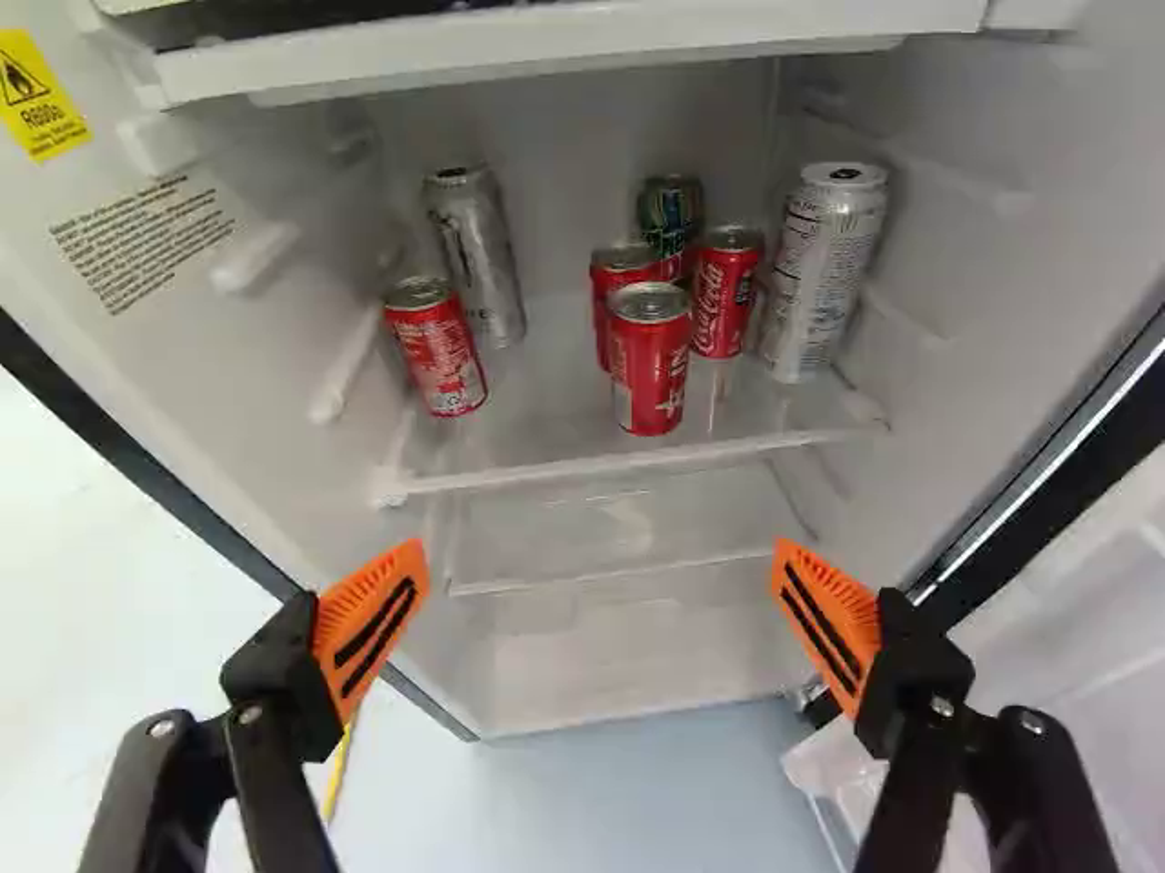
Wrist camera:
Jaw opening for the separate red can near x=435, y=348, in cm? Digits only. 5.4
Between the separate red can near x=435, y=348 and the dark green can near x=667, y=215, which is nearer the lens? separate red can
How distant is the silver can near x=476, y=253 from the separate red can near x=435, y=348, in cm? Digits only. 10.4
Actual length of the separate red can near x=435, y=348, please. Answer in cm. Digits only. 11.0
